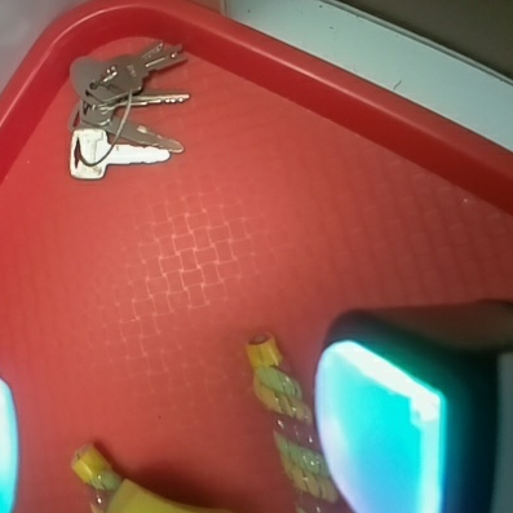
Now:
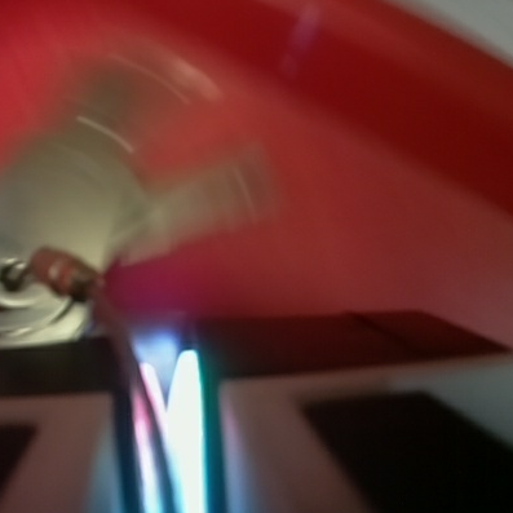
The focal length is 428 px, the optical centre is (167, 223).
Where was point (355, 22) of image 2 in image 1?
[230, 32]
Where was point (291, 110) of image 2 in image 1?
[219, 69]
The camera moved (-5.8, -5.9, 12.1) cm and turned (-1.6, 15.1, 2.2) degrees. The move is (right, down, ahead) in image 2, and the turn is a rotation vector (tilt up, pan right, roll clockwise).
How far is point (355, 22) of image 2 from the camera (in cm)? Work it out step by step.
Match in image 1: (230, 32)
Lens distortion: too large to triangulate
Depth by eye ~ 7.0 cm
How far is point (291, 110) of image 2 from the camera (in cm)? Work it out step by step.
Match in image 1: (219, 69)
Lens distortion: small
With the camera's turn undone = (219, 69) rotated by (1.6, -15.1, -2.2) degrees = (99, 55)
Shift in x = 99 - 291 = -192 px
Pixels from centre = 99 - 167 = -68 px
Depth = (focal length * move right - pixels from centre * move ahead) / shift = (428 * (-5.8) - (-68) * 12.1) / (-192) = (-2482.4 - (-822.8)) / (-192) = -1659.6 / (-192) = 8.6 cm
